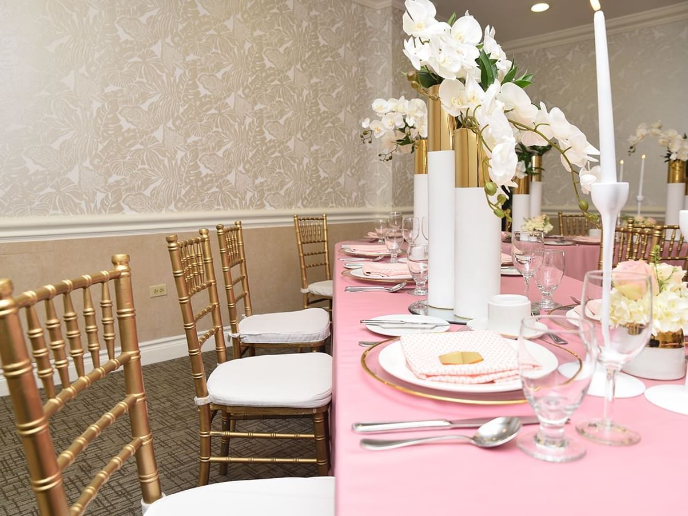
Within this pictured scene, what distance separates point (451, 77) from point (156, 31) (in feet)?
9.04

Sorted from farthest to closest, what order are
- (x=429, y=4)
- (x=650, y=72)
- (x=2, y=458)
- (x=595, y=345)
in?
(x=650, y=72) > (x=2, y=458) > (x=429, y=4) > (x=595, y=345)

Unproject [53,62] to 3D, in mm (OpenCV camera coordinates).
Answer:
(-1592, -1073, 2775)

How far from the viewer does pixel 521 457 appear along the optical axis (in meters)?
0.60

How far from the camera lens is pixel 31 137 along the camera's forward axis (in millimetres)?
2729

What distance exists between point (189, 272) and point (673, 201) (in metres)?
3.73

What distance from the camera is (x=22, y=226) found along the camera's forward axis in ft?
8.92

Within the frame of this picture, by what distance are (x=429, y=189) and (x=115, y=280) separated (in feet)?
2.58

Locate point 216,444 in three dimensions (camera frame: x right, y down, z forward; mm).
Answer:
(-559, 818, 2219)

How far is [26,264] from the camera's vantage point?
2748 mm

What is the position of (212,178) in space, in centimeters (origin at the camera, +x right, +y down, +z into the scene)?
(-92, -55, 353)

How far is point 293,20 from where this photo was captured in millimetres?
3934

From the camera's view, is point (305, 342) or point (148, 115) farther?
point (148, 115)

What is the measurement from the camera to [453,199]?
4.25 feet

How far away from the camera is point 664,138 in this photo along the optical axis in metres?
3.81

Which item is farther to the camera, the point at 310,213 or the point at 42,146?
the point at 310,213

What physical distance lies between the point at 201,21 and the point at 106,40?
677 mm

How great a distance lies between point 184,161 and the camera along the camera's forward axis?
11.1 feet

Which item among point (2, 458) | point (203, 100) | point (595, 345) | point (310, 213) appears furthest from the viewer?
point (310, 213)

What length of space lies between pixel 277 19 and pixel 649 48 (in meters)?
3.75

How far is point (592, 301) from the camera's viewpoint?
0.72m

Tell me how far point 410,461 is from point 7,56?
3006mm

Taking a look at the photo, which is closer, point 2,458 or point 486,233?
point 486,233
